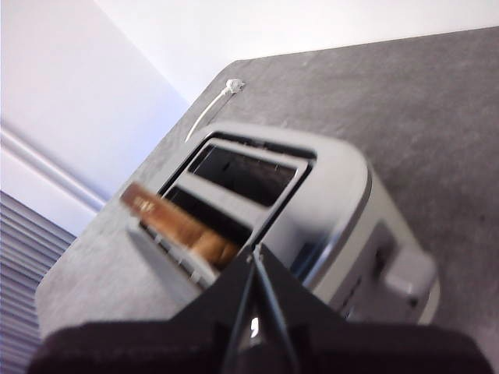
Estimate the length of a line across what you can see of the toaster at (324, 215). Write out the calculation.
Actual span ≈ 27.5 cm
Endpoints: (197, 131), (439, 291)
Span in the image = √((439 - 197)² + (291 - 131)²) = 290 px
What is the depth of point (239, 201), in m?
0.263
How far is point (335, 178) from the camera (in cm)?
22.2
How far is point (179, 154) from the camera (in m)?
0.381
